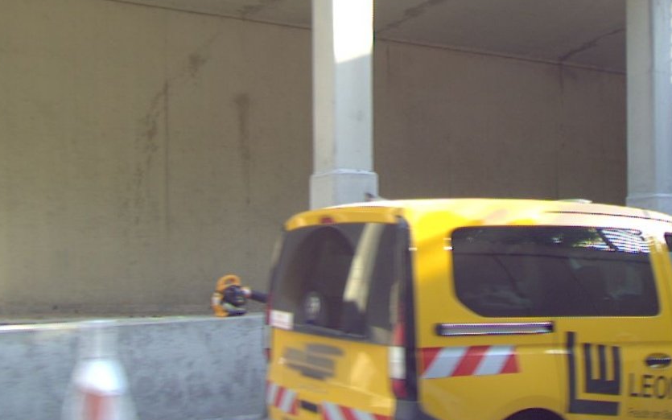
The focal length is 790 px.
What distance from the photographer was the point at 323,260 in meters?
4.16

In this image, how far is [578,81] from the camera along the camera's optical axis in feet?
49.3

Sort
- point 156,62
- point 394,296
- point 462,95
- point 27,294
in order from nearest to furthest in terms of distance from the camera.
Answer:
point 394,296 → point 27,294 → point 156,62 → point 462,95

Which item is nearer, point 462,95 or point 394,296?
point 394,296

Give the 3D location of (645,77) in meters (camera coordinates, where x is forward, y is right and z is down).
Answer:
(9.05, 3.51, -1.44)

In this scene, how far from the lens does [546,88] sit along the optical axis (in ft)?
48.1

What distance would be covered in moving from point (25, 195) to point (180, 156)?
2136 mm

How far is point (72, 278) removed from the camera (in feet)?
34.2

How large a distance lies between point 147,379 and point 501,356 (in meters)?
3.17

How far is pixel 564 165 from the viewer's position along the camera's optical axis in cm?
1481

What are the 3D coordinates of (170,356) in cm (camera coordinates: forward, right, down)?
(620, -131, 111)

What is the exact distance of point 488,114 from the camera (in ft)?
45.9

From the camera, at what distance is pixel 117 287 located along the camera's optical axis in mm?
10720

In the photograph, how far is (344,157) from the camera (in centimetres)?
700

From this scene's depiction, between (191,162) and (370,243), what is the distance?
7.73 m

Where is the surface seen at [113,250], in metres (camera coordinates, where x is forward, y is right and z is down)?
(10.70, -3.00, 0.53)

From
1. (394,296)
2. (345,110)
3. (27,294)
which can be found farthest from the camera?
(27,294)

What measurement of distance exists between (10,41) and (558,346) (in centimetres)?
855

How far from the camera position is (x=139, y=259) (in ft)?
35.7

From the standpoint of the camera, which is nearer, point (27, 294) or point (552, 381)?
point (552, 381)

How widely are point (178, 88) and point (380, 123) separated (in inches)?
133

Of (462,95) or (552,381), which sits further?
(462,95)

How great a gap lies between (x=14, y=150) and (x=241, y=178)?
3.12m
